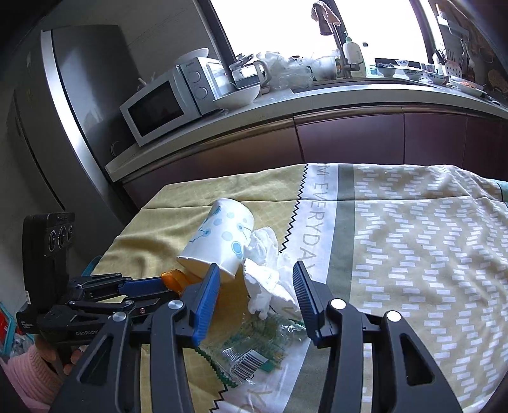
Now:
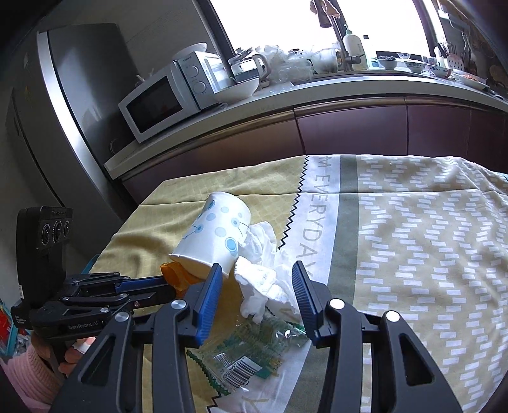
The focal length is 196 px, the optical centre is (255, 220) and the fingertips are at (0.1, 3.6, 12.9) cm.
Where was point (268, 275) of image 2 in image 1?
[273, 275]
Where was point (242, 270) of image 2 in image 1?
[250, 270]
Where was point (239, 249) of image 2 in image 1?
[245, 252]
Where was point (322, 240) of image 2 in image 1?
[320, 244]
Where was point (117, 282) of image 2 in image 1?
[120, 283]
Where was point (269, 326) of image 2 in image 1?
[273, 322]
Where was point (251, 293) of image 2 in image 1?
[259, 291]
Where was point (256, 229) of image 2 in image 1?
[260, 234]
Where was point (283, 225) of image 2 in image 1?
[284, 230]
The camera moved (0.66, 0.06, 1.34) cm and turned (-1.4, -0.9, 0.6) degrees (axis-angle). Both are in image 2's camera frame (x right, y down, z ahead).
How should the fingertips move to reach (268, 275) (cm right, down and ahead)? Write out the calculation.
Same point in image 1: (273, 275)
Lens distortion: small
Corrected for the turn = (273, 275) rotated by (1.4, 0.9, -0.6) degrees = (277, 270)
Shift in x = 277 - 268 = 9 px, too small to triangulate
Depth by eye ≈ 12.7 cm
Right of the camera = (x - centre x) × depth / focal length = (268 - 255) × 12.7 / 196 = 0.8 cm
Down from the camera = (y - centre y) × depth / focal length = (275 - 220) × 12.7 / 196 = 3.6 cm
From the fingertips = (right, down, depth) - fingertips = (0.8, 3.6, 12.7) - (0.1, 3.6, 12.9) = (0.7, 0.0, -0.2) cm
Between the fingers? yes
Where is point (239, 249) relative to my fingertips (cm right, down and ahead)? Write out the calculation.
Same point in image 1: (245, 252)
Lens distortion: small
Corrected for the turn = (245, 252) rotated by (1.4, 0.9, -0.6) degrees = (248, 247)
Shift in x = 248 - 239 = 9 px, too small to triangulate
Depth by eye ≈ 15.2 cm
Right of the camera = (x - centre x) × depth / focal length = (239 - 255) × 15.2 / 196 = -1.2 cm
Down from the camera = (y - centre y) × depth / focal length = (249 - 220) × 15.2 / 196 = 2.2 cm
From the fingertips = (right, down, depth) - fingertips = (-1.2, 2.2, 15.2) - (0.1, 3.6, 12.9) = (-1.3, -1.4, 2.3) cm
Between the fingers? no
